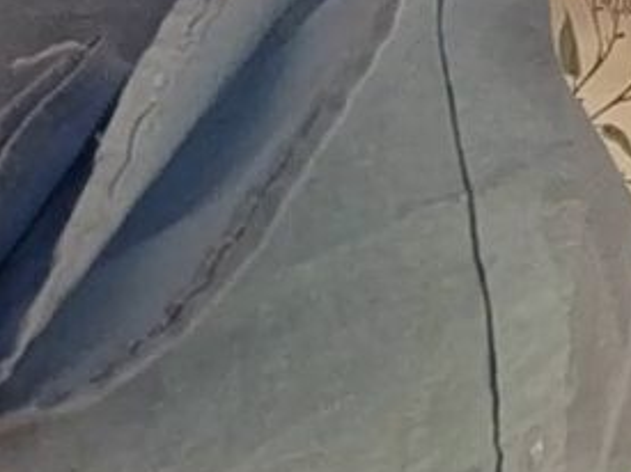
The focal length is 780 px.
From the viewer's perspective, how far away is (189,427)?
159mm

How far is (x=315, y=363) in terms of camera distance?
0.180 m

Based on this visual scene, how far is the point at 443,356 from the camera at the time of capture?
0.204 metres

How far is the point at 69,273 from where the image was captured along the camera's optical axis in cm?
13.0

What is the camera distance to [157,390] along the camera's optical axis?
6.09 inches

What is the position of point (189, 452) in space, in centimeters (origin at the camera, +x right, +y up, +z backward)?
(-2.7, -4.5, -15.8)

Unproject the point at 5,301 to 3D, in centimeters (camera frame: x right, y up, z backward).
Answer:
(-5.3, -1.1, -12.7)

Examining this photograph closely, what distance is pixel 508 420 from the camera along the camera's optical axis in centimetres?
21.7

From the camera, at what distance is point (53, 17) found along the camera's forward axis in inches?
6.65

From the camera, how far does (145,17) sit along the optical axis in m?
0.180

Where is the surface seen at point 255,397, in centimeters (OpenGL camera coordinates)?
(-1.3, -3.5, -16.9)

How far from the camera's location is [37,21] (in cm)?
16.7
